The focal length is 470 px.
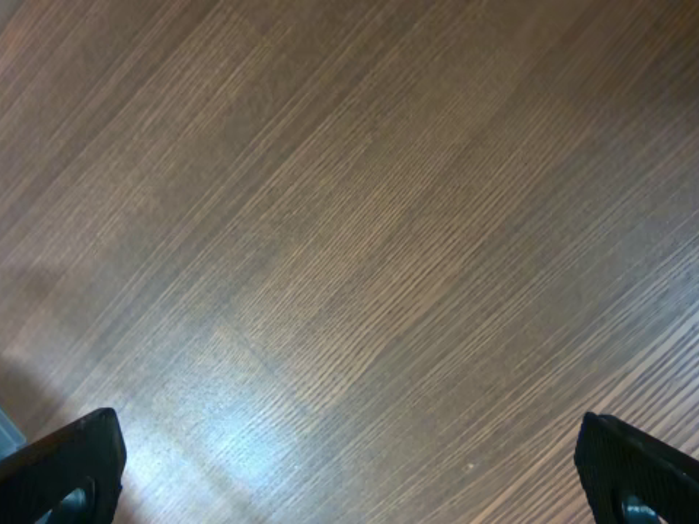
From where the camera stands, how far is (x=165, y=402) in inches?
13.85

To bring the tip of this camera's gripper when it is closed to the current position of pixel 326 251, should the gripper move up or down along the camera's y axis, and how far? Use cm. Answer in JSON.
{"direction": "up", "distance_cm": 4.2}

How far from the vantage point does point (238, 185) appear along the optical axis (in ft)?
1.101

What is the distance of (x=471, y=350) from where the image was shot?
1.011 feet

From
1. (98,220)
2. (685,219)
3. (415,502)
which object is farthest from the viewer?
(98,220)

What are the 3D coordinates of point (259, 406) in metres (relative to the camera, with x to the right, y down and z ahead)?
(-0.064, 0.103, 0.338)

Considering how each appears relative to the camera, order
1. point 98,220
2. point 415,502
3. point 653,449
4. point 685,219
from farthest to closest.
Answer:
1. point 98,220
2. point 415,502
3. point 685,219
4. point 653,449

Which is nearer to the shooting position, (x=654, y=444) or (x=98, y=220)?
(x=654, y=444)

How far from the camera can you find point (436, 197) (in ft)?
1.015

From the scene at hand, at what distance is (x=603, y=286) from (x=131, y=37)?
37.1cm

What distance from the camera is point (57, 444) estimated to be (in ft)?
0.247

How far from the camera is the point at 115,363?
0.359m

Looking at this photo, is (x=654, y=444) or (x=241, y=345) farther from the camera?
(x=241, y=345)

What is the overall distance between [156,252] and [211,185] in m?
0.065

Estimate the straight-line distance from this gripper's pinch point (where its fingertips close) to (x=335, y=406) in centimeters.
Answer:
24.1

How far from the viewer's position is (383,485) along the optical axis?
0.322 meters

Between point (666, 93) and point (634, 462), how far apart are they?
0.286 m

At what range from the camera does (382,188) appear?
31.6 cm

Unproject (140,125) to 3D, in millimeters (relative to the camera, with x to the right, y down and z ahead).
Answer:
(-153, -100, 349)

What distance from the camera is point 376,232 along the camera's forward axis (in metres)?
0.318

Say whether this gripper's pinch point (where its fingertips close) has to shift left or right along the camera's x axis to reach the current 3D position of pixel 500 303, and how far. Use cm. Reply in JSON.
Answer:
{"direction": "right", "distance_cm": 9.5}

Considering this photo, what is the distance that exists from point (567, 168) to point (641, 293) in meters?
0.090

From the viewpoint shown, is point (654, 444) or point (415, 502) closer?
point (654, 444)

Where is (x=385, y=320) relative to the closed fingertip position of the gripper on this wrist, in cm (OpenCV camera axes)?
(2.2, 0.5, 22.3)

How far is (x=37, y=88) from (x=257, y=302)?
0.240m

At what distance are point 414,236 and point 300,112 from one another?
0.116m

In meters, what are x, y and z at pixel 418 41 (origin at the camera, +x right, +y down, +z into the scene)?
(0.046, -0.145, 0.308)
